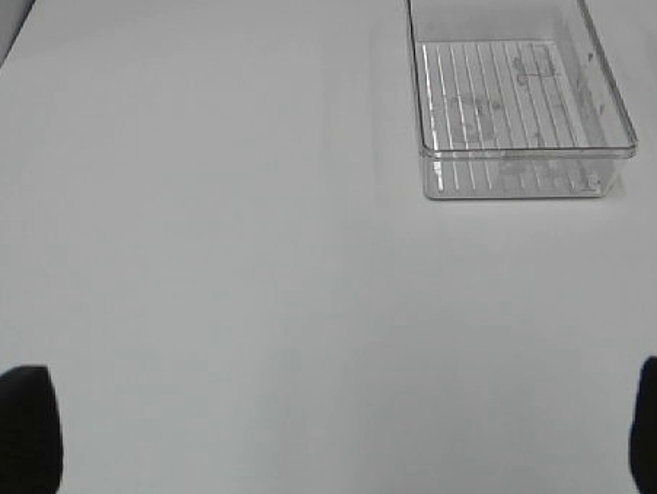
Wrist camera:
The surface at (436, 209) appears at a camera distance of 18.5 inches.
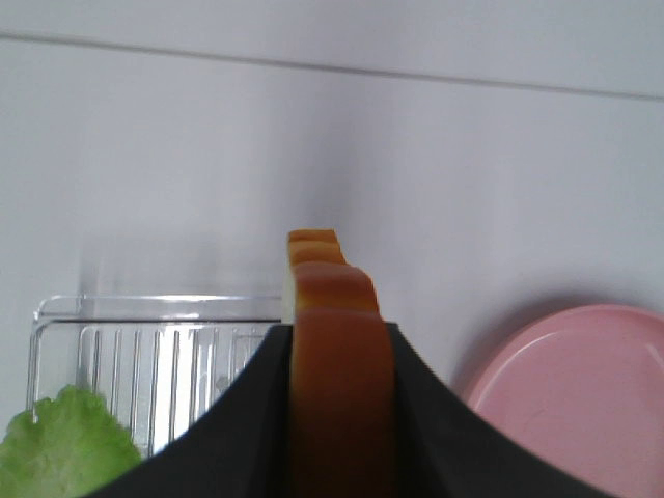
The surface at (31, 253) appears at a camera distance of 11.9 inches.
